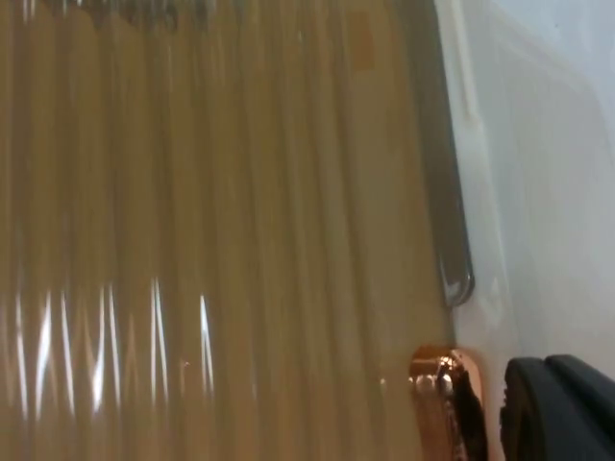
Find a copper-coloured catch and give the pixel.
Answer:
(443,379)

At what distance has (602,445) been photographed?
0.084 m

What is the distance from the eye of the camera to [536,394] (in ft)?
0.332

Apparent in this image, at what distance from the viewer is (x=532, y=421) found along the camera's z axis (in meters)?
0.101

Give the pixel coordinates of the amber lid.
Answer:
(221,231)

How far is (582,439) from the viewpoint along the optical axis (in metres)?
0.086

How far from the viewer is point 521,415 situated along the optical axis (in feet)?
0.358

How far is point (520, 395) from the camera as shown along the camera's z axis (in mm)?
110
